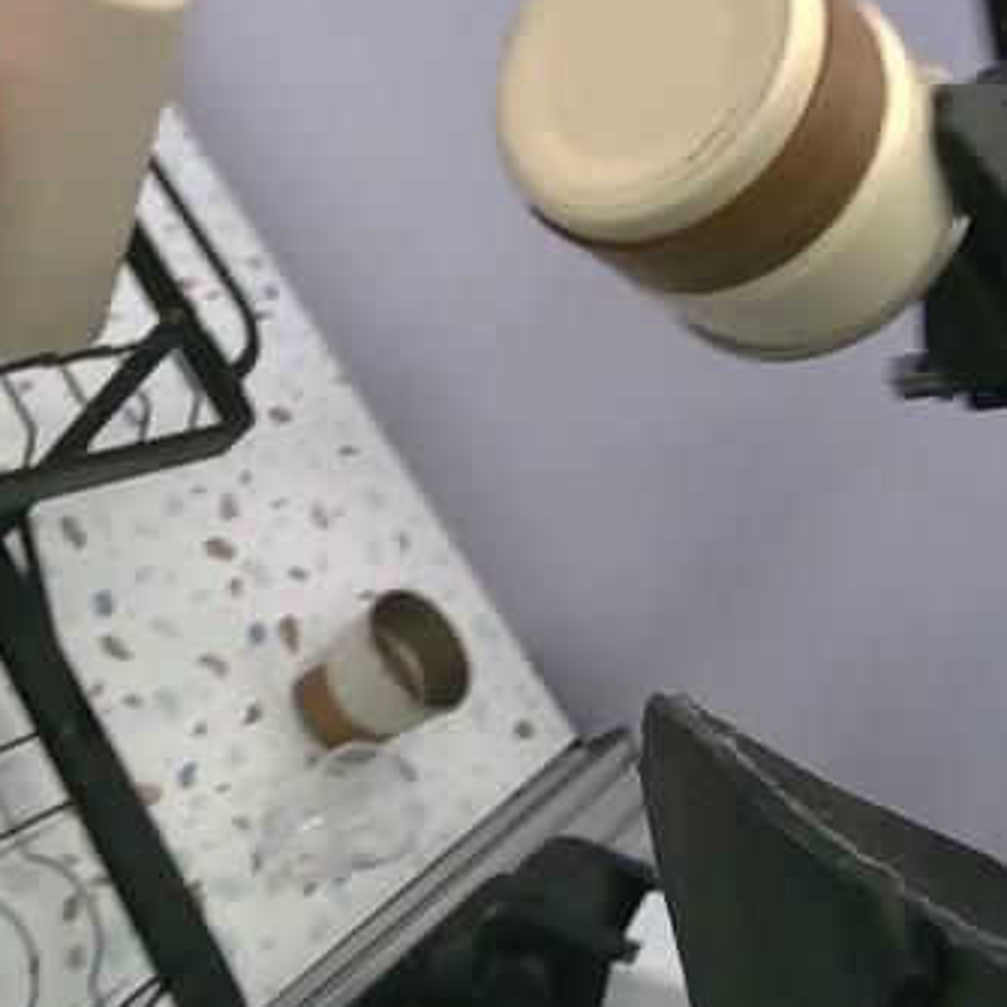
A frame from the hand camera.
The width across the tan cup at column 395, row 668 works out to 6.8 cm.
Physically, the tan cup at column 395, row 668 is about 10.2 cm in length.
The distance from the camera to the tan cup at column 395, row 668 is 69.7 cm.
